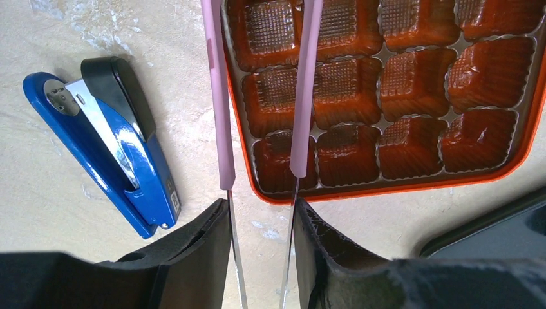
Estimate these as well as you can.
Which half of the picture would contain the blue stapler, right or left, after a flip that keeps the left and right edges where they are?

left

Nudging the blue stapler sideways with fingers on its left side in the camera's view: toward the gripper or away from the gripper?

toward the gripper

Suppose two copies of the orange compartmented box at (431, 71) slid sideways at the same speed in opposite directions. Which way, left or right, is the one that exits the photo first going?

right

